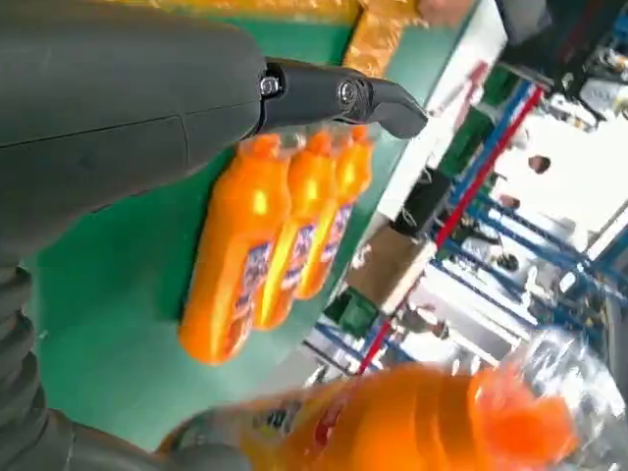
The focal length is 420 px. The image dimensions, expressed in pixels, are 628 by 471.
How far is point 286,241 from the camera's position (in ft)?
1.561

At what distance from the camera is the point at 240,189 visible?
0.339 metres

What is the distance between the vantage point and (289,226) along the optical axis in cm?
46.7

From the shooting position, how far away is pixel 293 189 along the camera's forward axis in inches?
17.74

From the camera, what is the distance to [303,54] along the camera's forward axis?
397 mm
